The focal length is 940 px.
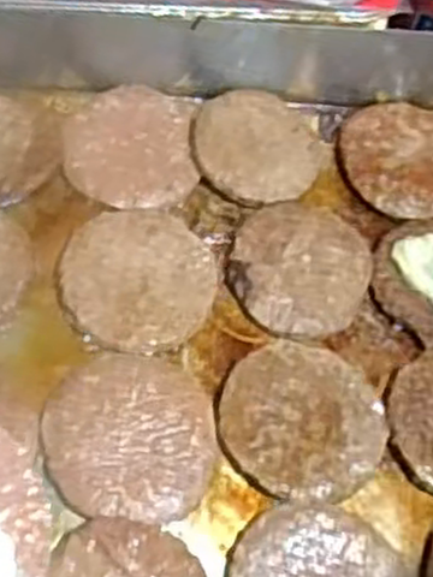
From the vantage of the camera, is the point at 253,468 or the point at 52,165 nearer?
the point at 253,468

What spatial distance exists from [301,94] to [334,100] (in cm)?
2.5

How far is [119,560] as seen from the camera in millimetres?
508

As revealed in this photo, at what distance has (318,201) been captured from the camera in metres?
0.657

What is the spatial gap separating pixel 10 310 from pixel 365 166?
10.54 inches

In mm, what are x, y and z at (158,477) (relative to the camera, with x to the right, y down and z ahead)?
(-34, 109, 536)

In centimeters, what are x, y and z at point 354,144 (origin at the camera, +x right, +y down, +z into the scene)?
(9.7, -10.2, 67.2)

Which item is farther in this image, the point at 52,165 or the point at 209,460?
the point at 52,165

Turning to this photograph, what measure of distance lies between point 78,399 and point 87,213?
133 millimetres

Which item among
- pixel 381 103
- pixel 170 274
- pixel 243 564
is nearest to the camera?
pixel 243 564

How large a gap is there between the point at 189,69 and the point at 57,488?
1.029ft

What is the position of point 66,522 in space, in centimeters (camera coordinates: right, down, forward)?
(-8.5, 13.3, 52.6)

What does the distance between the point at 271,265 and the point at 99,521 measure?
200 mm

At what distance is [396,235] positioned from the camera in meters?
0.640

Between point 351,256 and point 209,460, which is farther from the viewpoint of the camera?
point 351,256

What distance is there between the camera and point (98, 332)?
1.881ft

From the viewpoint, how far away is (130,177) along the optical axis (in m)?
0.621

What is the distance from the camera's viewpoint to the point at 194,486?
1.773 feet

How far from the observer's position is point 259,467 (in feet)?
1.797

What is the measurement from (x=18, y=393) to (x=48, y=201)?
0.144 metres

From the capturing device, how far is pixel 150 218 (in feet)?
2.004

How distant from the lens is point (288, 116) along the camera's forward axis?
2.199ft

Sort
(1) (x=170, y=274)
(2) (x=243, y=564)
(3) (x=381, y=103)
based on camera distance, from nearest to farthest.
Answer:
(2) (x=243, y=564)
(1) (x=170, y=274)
(3) (x=381, y=103)
